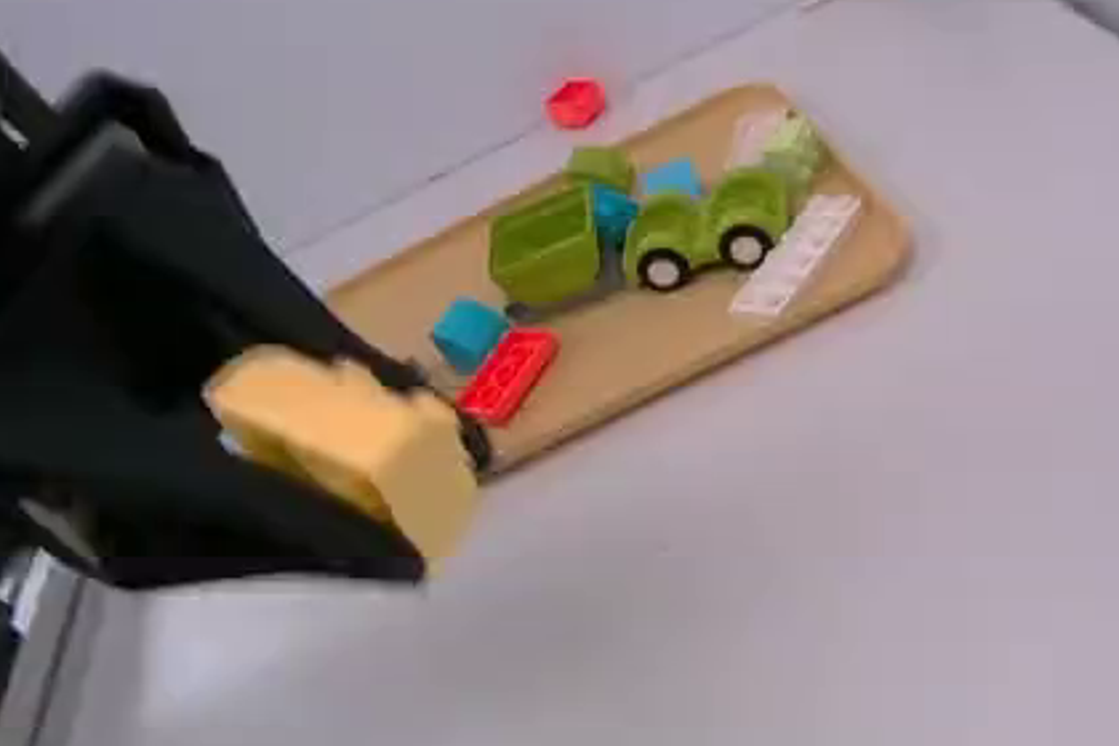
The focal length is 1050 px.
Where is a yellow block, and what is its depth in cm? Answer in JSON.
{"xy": [376, 446], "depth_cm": 17.0}
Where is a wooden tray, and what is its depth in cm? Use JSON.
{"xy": [638, 345], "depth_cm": 56.5}
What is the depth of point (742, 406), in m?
0.509
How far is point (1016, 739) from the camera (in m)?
0.346
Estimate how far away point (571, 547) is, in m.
0.483
